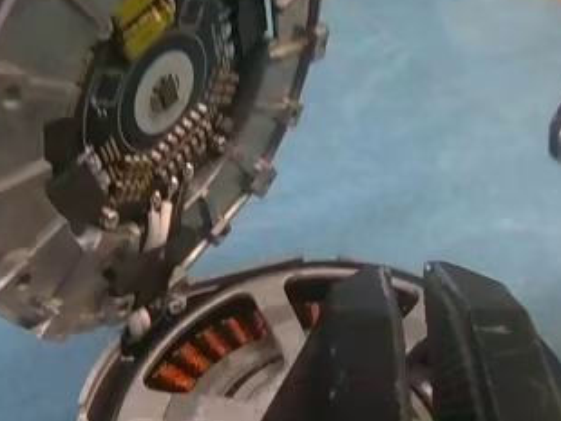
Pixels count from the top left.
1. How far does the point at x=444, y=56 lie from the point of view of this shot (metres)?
Looks like 0.336 metres.
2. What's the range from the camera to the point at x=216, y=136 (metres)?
Maybe 0.154 metres.
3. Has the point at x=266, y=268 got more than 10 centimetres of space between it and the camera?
Yes
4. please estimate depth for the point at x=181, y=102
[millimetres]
I'd estimate 139 millimetres.
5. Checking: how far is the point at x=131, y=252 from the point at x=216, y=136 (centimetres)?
3.0 centimetres
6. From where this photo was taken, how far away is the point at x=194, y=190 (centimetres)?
15.5 centimetres from the camera.
